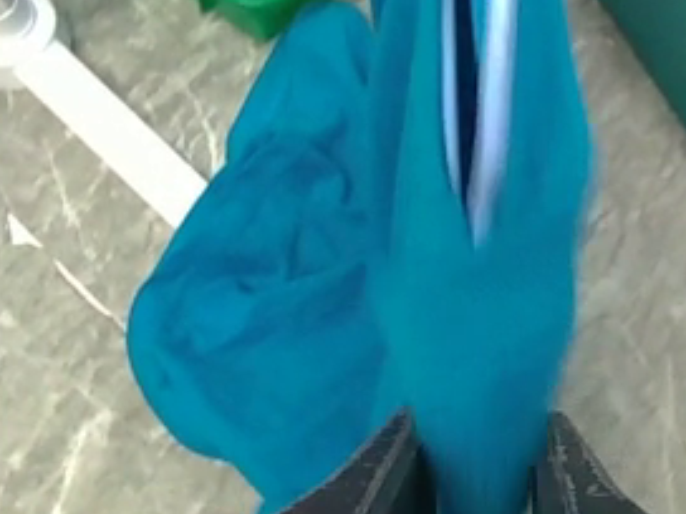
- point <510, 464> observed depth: 12.7 centimetres
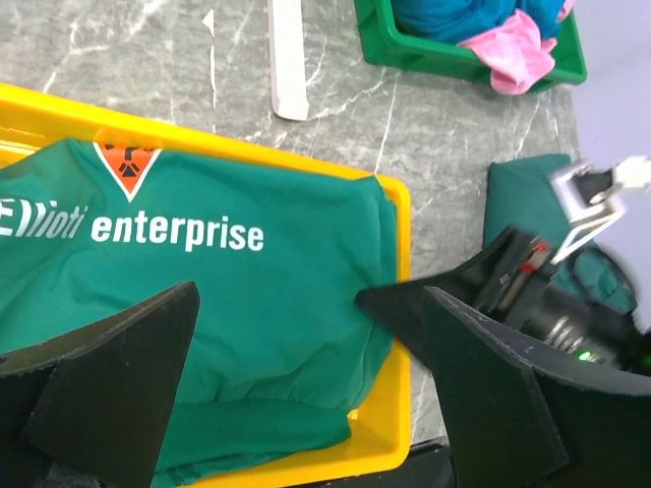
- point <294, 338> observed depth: 30.4 centimetres
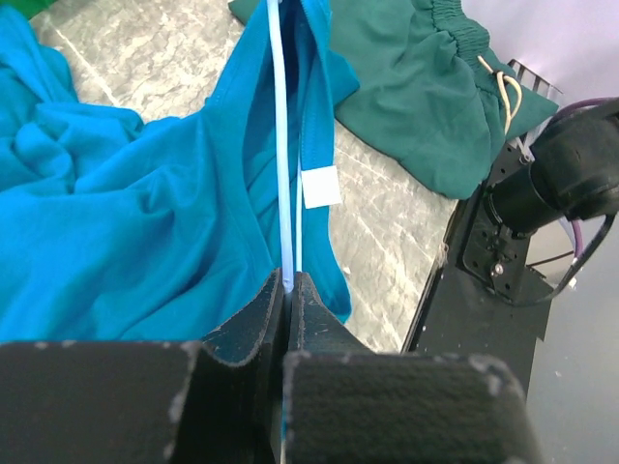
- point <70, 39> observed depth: 33.0 centimetres
